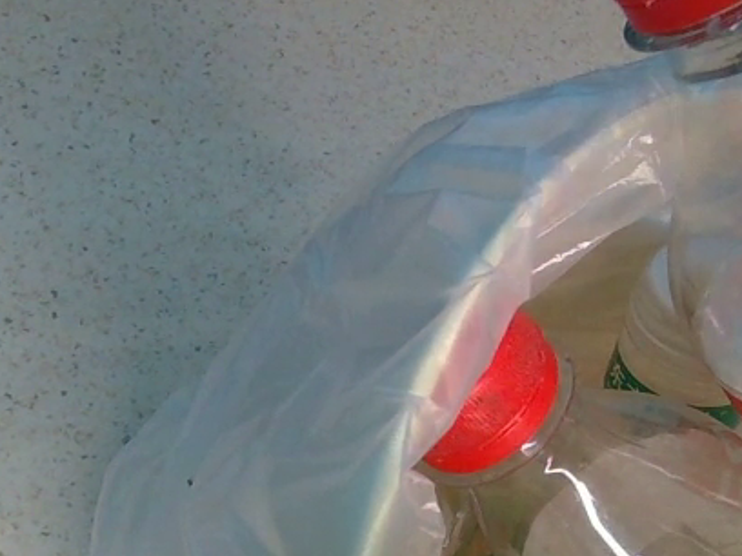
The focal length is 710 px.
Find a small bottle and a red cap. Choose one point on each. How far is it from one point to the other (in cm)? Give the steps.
Small bottle: at (657, 360), depth ≈ 14.4 cm
Red cap: at (506, 409), depth ≈ 10.8 cm
Offset in the image plane ≈ 4.2 cm
Depth offset = 14.4 - 10.8 = 3.6 cm
Total distance = √(offset in the image plane² + depth offset²) = √(4.2² + 3.6²) = 5.5 cm
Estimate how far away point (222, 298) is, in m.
0.401
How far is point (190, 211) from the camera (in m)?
0.405
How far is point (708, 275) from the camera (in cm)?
12.1
